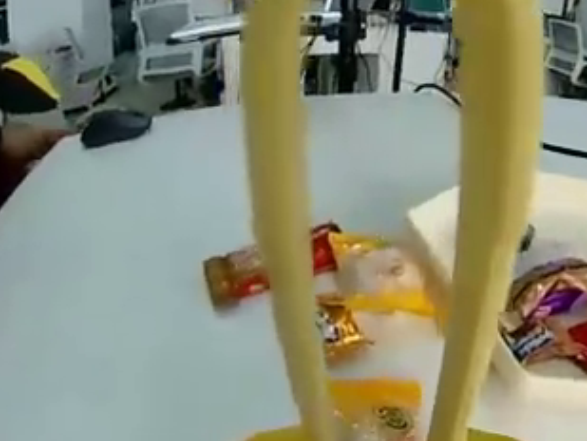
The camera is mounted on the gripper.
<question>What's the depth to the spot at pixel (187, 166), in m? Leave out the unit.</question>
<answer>0.367</answer>
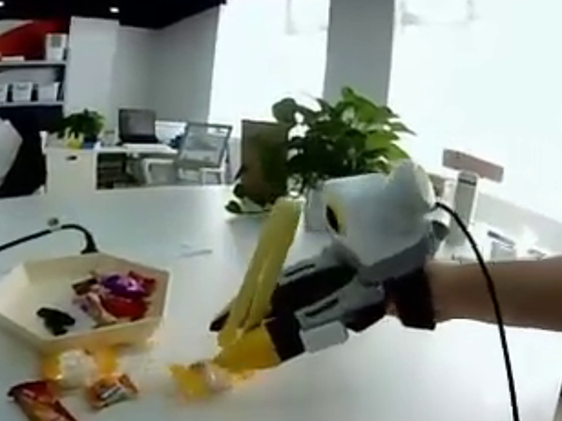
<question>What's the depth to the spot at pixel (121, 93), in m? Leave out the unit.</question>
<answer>4.708</answer>
